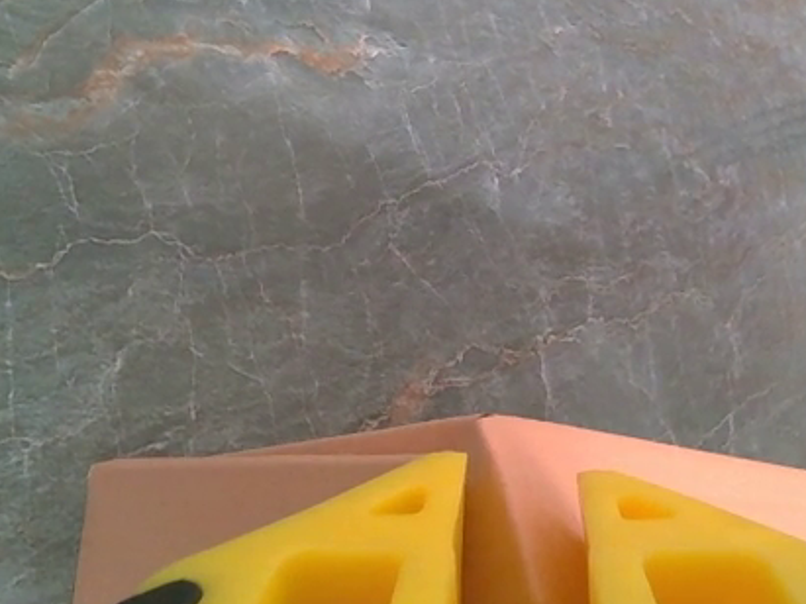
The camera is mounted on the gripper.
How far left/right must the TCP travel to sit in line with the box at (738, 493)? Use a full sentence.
The left/right gap between the gripper fingers and the box at (738, 493) measures 0.04m right.
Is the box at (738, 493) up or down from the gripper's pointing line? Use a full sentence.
In the gripper's own frame, pointing straight at the box at (738, 493) requires the gripper to move down.
